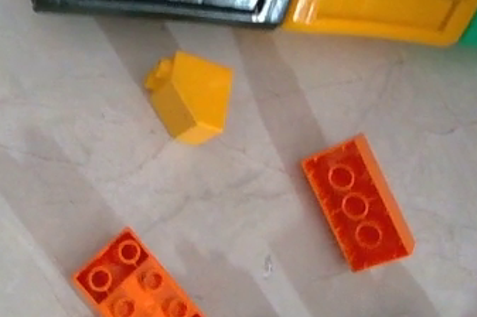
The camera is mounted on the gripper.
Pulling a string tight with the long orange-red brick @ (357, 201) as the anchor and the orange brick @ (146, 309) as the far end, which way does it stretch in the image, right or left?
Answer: Left
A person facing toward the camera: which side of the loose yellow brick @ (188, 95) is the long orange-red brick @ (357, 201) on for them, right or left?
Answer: Left
